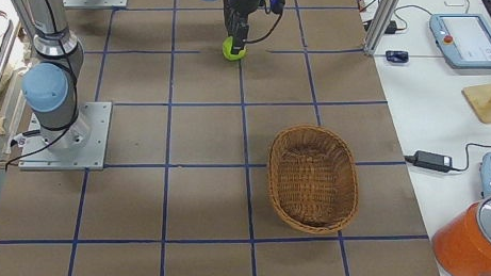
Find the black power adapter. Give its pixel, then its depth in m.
(420, 159), 1.257 m
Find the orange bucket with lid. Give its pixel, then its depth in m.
(488, 239), 0.925 m
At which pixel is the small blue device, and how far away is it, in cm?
(395, 57), 149.4 cm
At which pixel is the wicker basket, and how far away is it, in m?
(313, 177), 1.140 m
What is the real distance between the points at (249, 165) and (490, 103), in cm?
91.3
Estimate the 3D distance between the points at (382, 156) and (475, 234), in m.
0.341
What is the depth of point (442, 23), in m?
1.560
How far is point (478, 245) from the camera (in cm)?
94.3
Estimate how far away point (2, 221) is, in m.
1.094
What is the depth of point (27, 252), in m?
1.052
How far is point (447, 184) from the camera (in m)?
1.230
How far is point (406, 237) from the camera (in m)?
1.063
